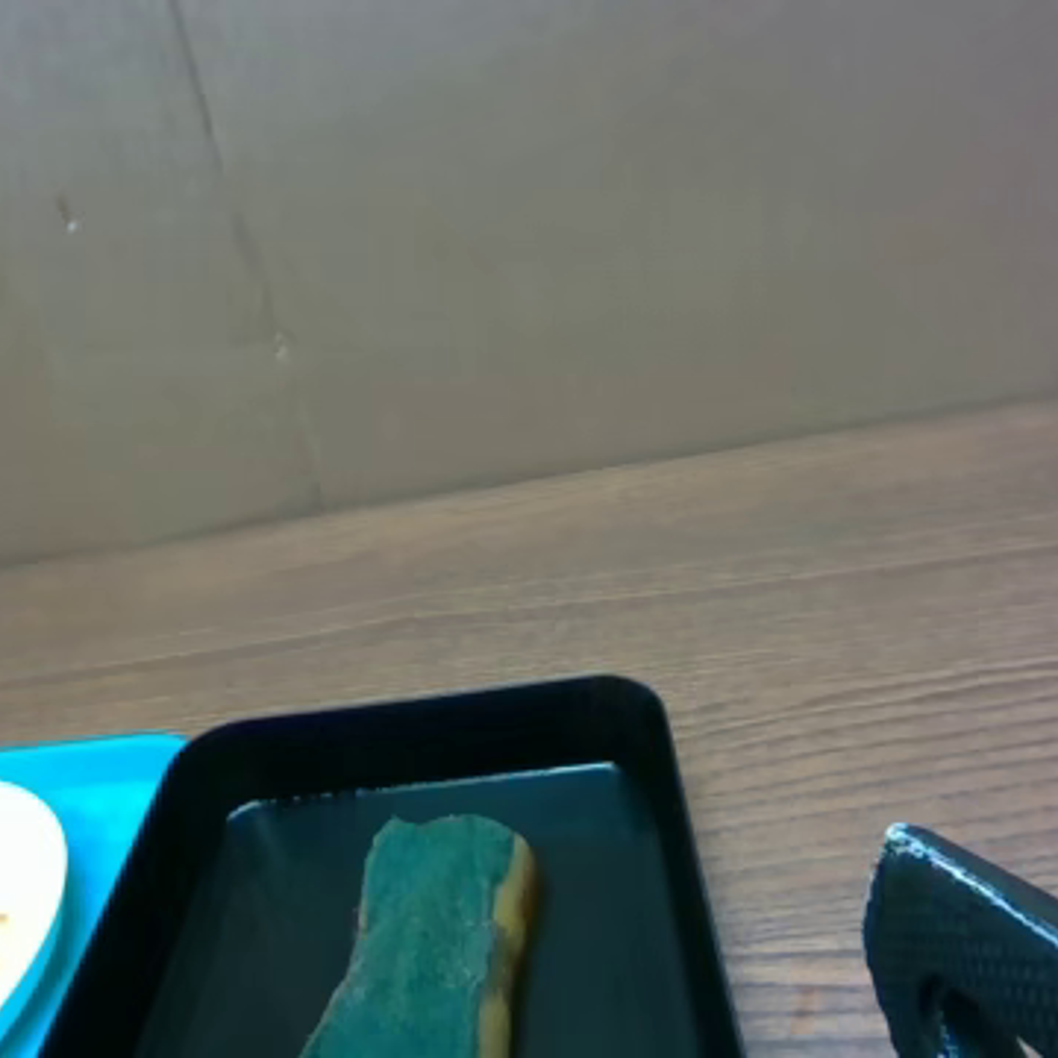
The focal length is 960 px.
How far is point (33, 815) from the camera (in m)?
0.38
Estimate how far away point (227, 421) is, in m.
0.64
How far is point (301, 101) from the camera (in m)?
0.54
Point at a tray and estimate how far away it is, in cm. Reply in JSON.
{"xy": [216, 959], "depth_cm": 32.3}
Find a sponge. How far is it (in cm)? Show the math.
Pixel: (451, 871)
Edge pixels: (360, 931), (519, 959)
Apparent size = √((519 − 360)² + (959 − 931)²) = 161 px
Real size ≈ 4.8 cm
Distance from the camera = focal length × real size / apparent size = 960 × 4.8 / 161 = 28.6 cm
